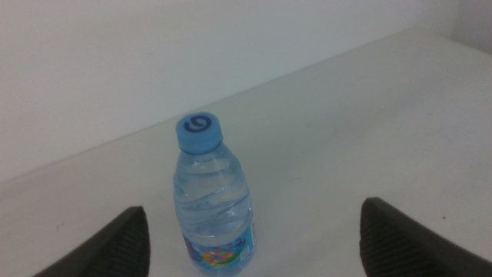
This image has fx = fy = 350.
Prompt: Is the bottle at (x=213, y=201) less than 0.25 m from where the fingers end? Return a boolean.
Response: True

